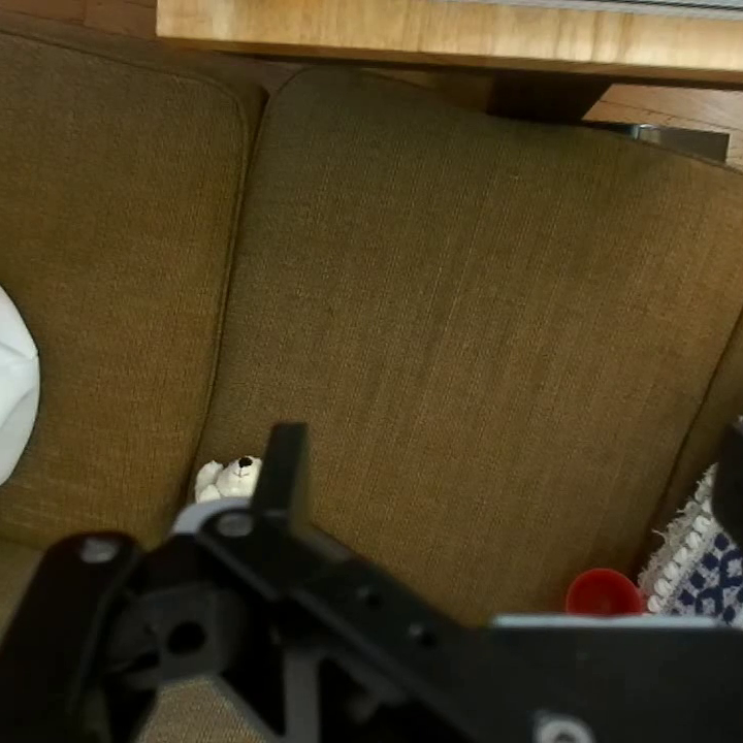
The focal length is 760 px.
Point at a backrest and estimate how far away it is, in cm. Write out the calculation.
Pixel: (496, 266)
Edges: (229, 290), (691, 420)
Size in pixels = √((691 − 229)² + (420 − 290)²) = 480 px
True size ≈ 52.8 cm
Depth = focal length × true size ÷ size in pixels = 760 × 52.8 ÷ 480 = 83.6 cm
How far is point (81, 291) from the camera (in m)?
0.848
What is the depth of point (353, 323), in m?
0.836
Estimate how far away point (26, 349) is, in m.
0.821
